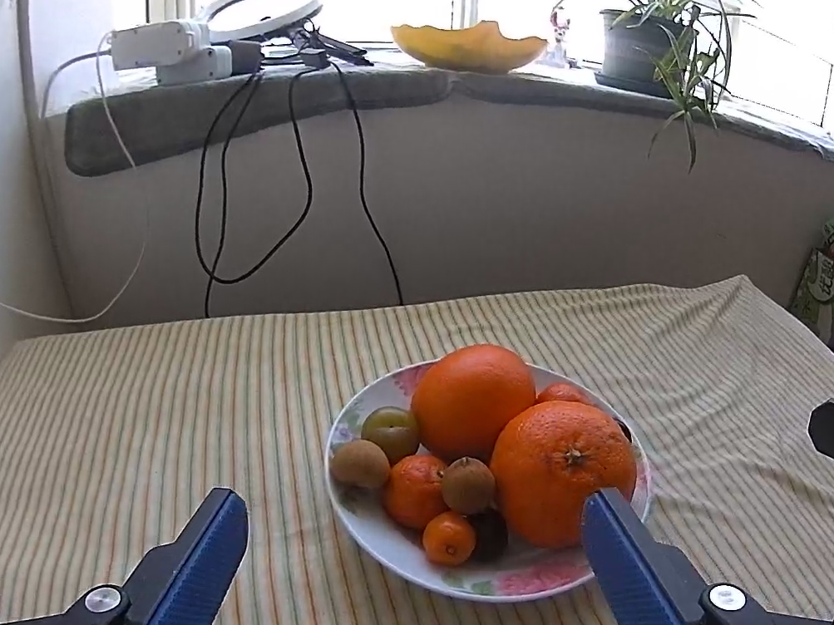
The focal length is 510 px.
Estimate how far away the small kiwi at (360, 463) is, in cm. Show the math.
True span: about 2.9 cm
Endpoints: (332, 456), (389, 470)
Span in the image = sqrt((389 - 332)^2 + (470 - 456)^2) = 59 px
Depth = focal length * true span / span in the image = 510 * 2.9 / 59 = 25.1 cm
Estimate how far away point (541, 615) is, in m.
0.22
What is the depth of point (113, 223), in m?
0.48
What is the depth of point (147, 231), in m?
0.49
